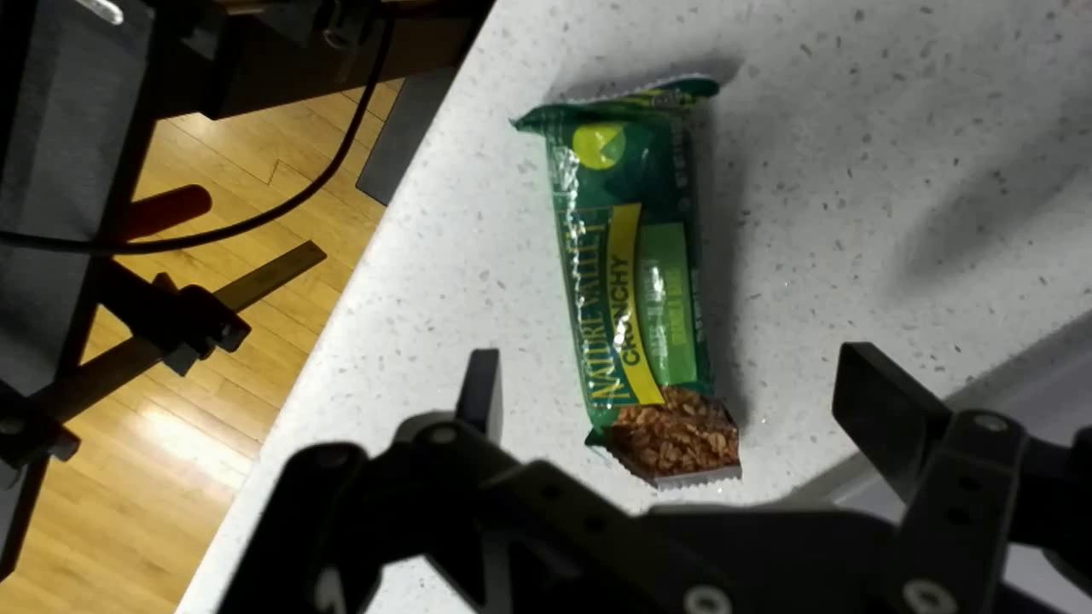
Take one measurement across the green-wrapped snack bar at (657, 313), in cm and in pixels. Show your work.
True size ~ 12.9 cm
Edges: (615, 97), (691, 483)
Size in the image = sqrt((691 - 615)**2 + (483 - 97)**2) = 393 px
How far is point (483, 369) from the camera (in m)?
0.14
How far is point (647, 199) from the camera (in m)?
0.18
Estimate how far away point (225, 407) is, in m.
1.43
